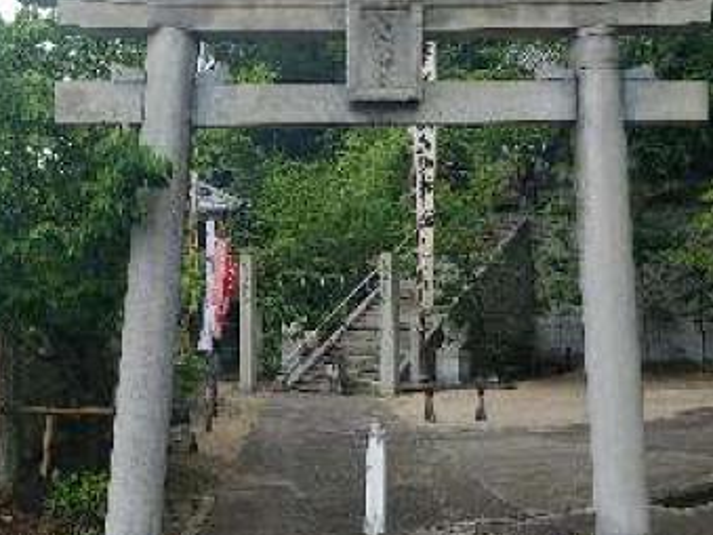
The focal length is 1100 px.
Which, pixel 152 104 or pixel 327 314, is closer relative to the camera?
pixel 152 104

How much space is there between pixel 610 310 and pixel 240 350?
18742mm

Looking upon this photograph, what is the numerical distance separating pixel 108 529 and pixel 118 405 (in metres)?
1.01

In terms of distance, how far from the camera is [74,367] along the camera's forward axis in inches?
478

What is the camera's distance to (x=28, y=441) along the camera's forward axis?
38.1 ft

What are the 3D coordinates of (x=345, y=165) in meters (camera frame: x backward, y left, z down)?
(-30.78, 0.30, -2.85)

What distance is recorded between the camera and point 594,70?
9.85 m

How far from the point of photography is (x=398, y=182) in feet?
98.2

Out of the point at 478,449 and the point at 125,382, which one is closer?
the point at 125,382

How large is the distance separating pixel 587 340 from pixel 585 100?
2.11m

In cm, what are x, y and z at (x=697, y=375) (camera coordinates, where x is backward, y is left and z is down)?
(-2834, -848, 269)

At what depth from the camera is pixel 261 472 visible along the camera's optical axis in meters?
14.6

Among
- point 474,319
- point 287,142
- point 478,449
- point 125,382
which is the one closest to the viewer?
point 125,382

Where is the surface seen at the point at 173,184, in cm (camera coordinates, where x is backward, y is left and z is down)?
(-933, 156, -71)

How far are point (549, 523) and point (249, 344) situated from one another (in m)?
16.6

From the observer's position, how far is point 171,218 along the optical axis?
30.7 ft

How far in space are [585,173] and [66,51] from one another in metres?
5.01

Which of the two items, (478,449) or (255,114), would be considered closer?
(255,114)

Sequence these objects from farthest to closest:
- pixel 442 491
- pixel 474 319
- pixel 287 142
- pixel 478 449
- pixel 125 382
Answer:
pixel 287 142
pixel 474 319
pixel 478 449
pixel 442 491
pixel 125 382

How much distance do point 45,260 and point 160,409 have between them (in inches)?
63.0

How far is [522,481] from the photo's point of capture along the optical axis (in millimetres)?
14005

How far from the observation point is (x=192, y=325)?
20840mm

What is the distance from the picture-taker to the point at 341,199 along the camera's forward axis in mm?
29011
